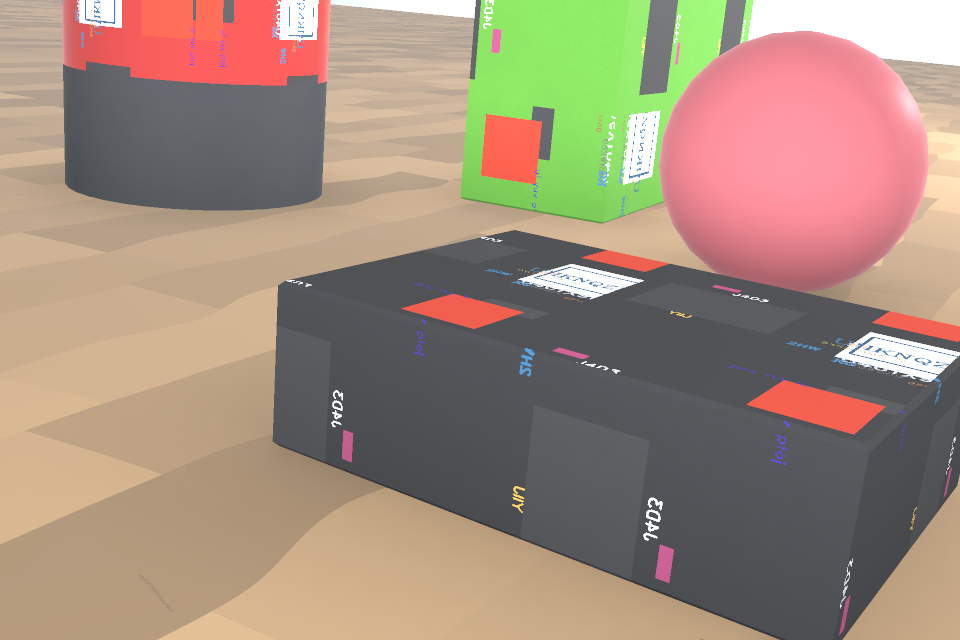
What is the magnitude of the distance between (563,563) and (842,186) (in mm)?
159

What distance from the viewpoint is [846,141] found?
0.28m

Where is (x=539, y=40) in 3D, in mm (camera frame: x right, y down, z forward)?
(21, -97, 391)

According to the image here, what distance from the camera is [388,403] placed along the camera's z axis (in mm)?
168

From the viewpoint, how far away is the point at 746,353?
6.29 inches

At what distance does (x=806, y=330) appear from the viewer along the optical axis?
0.17 metres

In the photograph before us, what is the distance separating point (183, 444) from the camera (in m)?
0.18

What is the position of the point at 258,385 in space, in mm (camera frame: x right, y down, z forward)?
(-41, 12, 211)

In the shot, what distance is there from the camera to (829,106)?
276 mm

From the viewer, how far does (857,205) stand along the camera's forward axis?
0.915 ft

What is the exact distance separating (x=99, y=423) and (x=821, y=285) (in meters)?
0.19

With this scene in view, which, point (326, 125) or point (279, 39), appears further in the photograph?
point (326, 125)

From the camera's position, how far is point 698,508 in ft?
0.47

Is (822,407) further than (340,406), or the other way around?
(340,406)

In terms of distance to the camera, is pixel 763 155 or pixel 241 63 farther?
pixel 241 63

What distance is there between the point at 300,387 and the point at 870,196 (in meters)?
0.17

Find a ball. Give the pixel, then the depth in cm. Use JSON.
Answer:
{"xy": [794, 161], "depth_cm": 27.6}

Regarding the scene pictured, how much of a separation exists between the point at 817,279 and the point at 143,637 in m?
0.21
